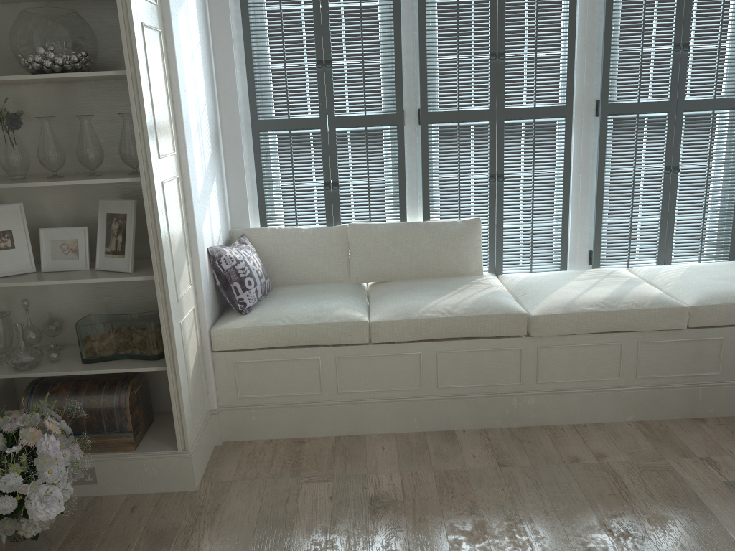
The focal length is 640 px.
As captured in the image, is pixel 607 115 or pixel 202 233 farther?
pixel 607 115

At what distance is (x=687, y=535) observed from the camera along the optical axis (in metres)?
2.41

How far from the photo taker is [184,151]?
9.38 ft

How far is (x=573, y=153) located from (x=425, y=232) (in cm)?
98

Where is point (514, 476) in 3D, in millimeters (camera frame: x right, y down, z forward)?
(654, 897, 2837)

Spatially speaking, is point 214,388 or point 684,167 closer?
point 214,388

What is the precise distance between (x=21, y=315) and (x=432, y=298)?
2.00 m

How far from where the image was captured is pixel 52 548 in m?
2.50

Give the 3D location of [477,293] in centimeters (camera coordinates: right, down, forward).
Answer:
(58, 9, 334)

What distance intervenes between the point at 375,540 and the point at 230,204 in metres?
2.09

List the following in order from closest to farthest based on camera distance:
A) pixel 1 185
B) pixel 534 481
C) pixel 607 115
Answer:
pixel 1 185
pixel 534 481
pixel 607 115

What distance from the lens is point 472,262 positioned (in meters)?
3.67

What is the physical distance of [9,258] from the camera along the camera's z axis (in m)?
2.75

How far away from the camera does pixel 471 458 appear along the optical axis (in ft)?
9.84

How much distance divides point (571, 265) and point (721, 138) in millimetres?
1096

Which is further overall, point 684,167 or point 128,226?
point 684,167

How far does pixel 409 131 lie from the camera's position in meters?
3.67

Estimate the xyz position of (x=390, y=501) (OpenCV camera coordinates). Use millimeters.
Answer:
(96, 959, 2704)

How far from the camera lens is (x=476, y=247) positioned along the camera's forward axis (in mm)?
3681

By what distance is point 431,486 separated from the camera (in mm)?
2792

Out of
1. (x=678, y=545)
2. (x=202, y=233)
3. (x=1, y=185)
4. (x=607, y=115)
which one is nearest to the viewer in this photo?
(x=678, y=545)

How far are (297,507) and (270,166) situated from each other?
6.19 feet

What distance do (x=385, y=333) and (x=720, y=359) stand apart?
169cm
